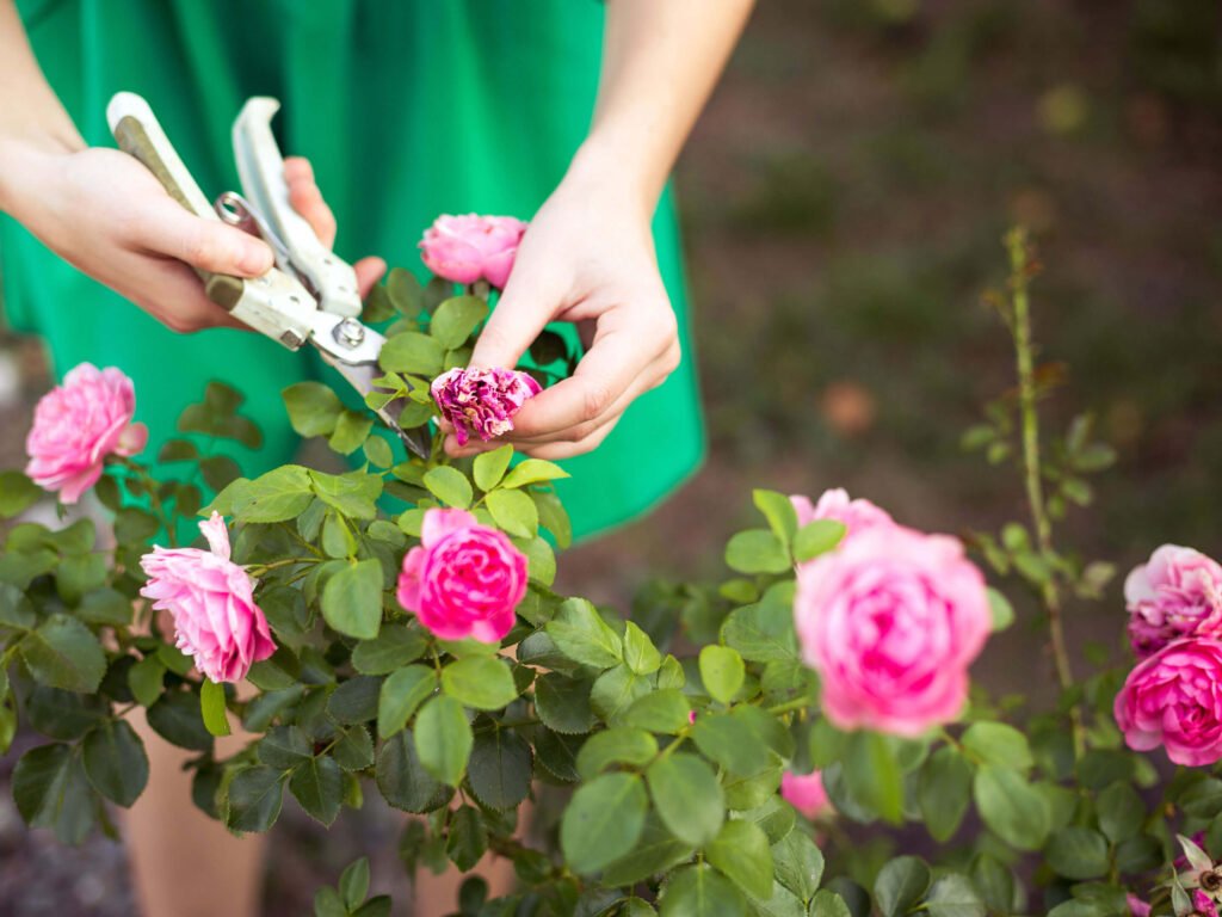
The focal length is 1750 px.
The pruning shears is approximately 5.2 cm in width.
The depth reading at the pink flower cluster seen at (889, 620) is 52.2 cm.
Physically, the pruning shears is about 20.2 cm in length.
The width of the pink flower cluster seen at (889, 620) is 7.2 cm.
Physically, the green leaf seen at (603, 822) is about 3.6 cm in length.
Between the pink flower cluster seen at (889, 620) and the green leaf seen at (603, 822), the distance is 11.8 cm.
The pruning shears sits 77.1 cm from the camera.
